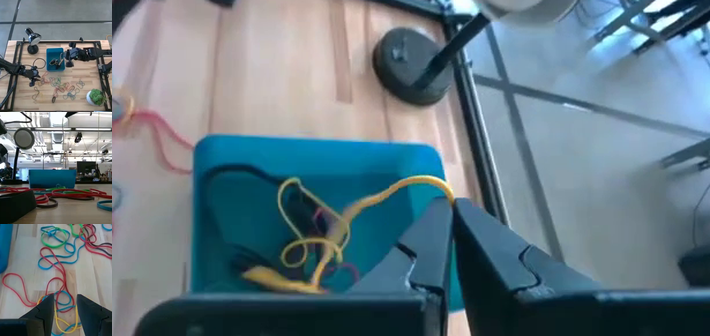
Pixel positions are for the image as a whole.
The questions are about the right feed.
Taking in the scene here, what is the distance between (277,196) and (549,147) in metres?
1.935

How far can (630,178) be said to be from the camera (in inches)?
93.82

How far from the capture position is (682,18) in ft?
9.892

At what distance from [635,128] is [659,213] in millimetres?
681

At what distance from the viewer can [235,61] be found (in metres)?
0.441

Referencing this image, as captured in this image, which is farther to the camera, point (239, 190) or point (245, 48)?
point (245, 48)

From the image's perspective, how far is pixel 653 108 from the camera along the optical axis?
3.001 metres

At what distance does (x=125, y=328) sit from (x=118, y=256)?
0.057m

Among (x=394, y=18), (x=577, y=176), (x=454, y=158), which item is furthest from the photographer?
(x=577, y=176)

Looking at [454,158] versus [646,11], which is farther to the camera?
[646,11]

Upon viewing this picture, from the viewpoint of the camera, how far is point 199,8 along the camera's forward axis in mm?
446

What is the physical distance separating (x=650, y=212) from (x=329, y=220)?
2515 millimetres

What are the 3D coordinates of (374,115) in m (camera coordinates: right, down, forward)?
(-0.049, -0.071, 0.510)

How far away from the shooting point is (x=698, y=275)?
221.7cm

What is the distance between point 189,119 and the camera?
391mm

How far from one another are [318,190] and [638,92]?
10.893 ft

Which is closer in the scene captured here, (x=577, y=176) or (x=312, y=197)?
(x=312, y=197)

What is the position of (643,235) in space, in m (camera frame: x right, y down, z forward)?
(1.388, 0.405, 2.192)

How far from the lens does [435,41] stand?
63.2cm

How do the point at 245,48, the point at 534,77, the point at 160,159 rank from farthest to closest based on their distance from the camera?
the point at 534,77
the point at 245,48
the point at 160,159

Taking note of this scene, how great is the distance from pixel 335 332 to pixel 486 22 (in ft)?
1.647

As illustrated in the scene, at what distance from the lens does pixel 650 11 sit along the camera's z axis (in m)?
3.188

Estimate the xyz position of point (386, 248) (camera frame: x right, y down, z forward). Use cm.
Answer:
(-2.8, 9.1, 43.9)
